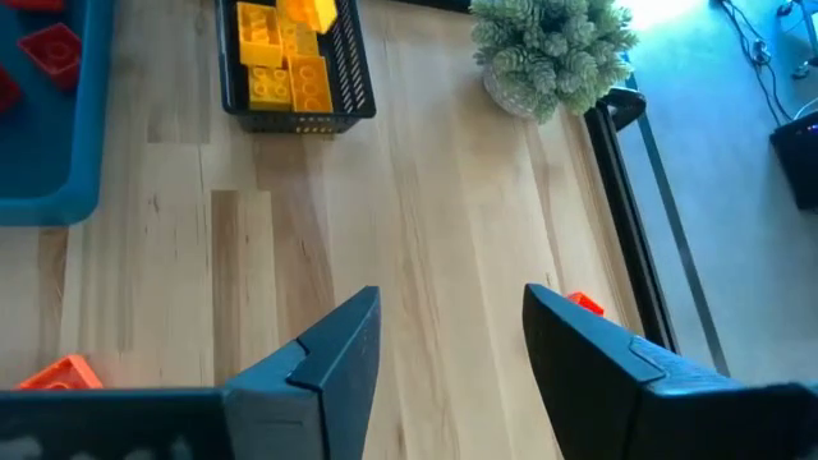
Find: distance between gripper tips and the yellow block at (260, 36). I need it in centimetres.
31.7 centimetres.
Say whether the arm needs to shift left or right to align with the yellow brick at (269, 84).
Left.
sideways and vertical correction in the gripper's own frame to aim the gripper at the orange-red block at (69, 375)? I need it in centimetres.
21.6 centimetres left, 10.9 centimetres down.
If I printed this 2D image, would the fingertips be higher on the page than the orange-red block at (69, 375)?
Yes.
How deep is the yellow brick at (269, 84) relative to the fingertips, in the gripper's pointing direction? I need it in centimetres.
26.3 centimetres.
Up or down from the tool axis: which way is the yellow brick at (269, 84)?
Up.
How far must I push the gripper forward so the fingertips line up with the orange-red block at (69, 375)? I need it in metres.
0.101 metres.
